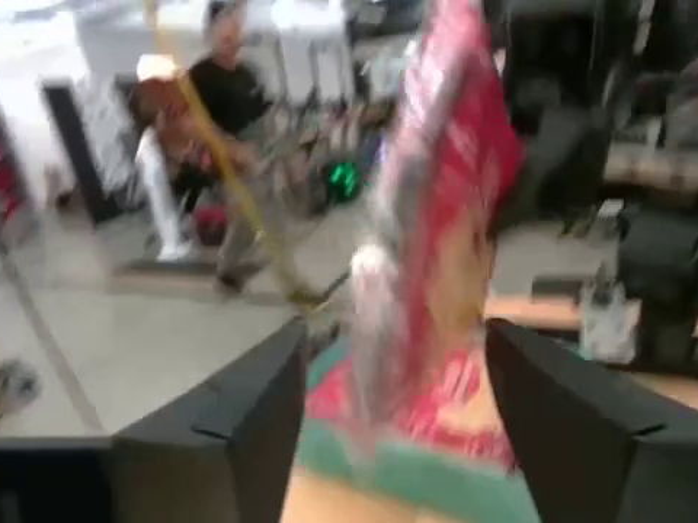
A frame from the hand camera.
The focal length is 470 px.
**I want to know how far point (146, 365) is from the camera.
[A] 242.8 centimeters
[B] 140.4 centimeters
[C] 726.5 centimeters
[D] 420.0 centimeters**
A

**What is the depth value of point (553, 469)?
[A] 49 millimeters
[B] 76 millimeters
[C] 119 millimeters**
B

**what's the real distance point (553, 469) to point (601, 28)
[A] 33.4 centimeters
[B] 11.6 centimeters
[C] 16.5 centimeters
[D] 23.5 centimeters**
D

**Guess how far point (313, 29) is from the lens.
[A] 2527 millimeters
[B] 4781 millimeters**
B

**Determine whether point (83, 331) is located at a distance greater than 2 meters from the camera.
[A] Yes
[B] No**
A

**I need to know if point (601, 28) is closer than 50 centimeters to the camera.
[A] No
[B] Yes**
B

